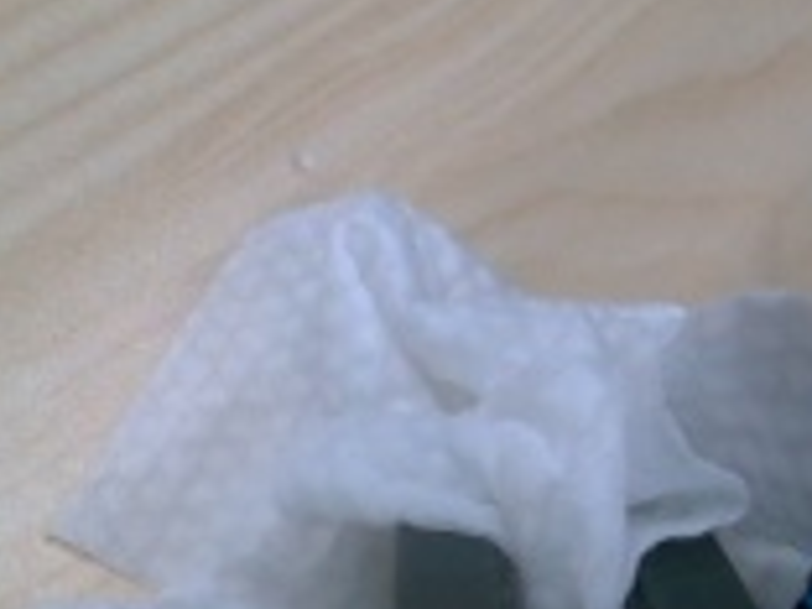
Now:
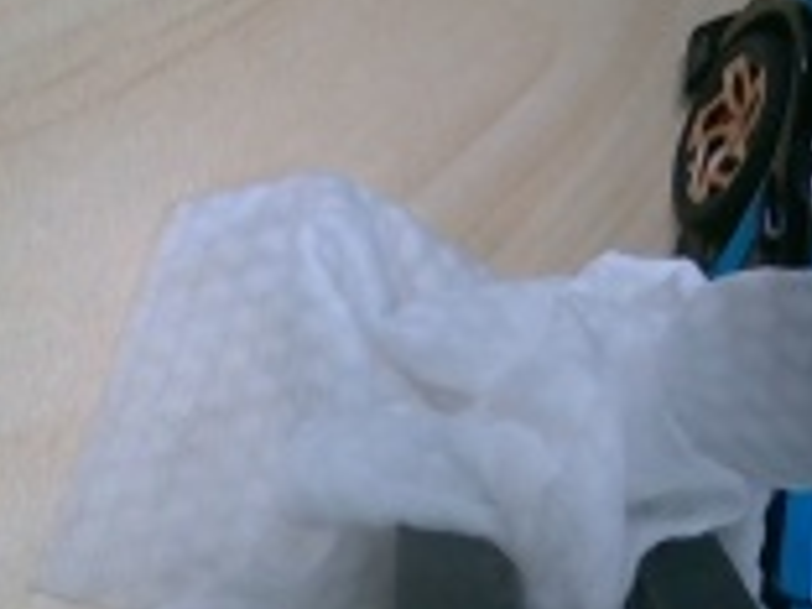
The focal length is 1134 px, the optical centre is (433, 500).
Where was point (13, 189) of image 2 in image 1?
out of view
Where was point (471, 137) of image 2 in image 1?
out of view
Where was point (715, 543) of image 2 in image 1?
on the gripper
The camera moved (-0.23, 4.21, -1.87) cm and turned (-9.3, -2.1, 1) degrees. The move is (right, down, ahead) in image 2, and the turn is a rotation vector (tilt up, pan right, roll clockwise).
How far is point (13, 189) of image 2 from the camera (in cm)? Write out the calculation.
In image 1: out of view, so can't triangulate
Depth ~ 11.2 cm
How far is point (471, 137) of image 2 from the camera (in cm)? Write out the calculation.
In image 1: out of view, so can't triangulate
Depth ~ 13.0 cm
